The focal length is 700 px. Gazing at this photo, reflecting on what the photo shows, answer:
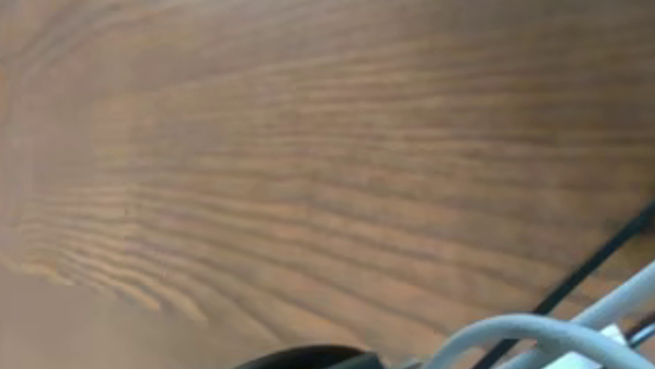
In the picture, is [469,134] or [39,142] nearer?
[469,134]

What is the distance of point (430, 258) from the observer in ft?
0.88

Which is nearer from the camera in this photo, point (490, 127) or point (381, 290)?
point (490, 127)

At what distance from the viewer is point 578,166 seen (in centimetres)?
21.8

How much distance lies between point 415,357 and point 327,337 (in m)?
0.06

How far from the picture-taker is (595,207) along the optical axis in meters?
0.21

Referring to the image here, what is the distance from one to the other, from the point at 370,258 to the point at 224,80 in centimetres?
16.4

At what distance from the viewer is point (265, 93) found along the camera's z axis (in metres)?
0.38

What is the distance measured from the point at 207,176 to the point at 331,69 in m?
0.12

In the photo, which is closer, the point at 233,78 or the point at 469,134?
the point at 469,134

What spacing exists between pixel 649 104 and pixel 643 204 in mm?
30

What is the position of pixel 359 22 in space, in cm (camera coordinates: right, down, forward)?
(1.5, -7.1, 31.8)

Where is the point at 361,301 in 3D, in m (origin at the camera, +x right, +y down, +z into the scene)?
(0.015, 0.051, 0.300)

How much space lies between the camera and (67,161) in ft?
2.02

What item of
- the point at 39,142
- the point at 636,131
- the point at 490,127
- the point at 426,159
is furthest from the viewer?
the point at 39,142

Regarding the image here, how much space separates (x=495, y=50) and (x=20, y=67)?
2.022 feet

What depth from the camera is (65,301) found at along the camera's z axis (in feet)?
1.98

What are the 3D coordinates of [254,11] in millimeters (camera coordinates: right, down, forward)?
(-37, -91, 391)

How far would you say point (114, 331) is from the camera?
516mm

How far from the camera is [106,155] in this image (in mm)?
551

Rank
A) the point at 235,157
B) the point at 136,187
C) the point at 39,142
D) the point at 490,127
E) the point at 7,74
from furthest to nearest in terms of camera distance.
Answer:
1. the point at 7,74
2. the point at 39,142
3. the point at 136,187
4. the point at 235,157
5. the point at 490,127

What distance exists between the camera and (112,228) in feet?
1.74
